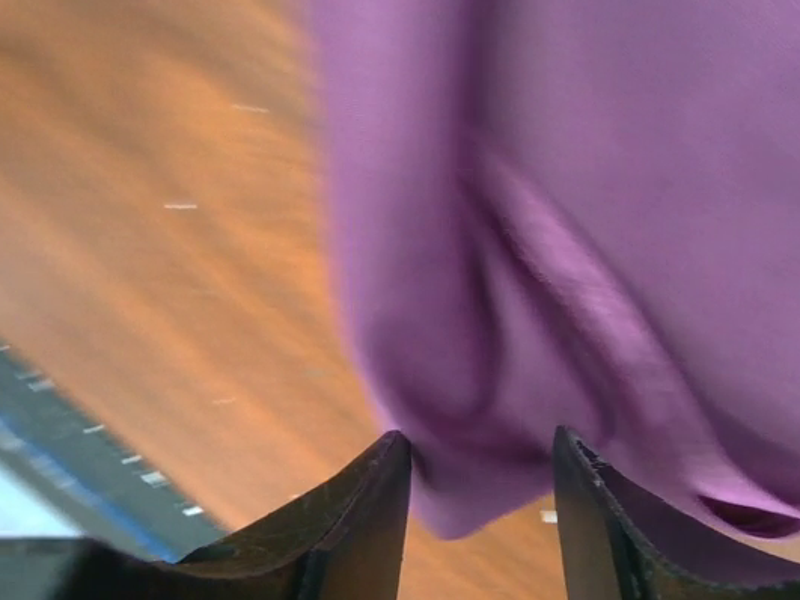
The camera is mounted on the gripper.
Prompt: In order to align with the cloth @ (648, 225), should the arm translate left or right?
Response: right

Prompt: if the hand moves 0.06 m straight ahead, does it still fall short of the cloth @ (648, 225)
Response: no

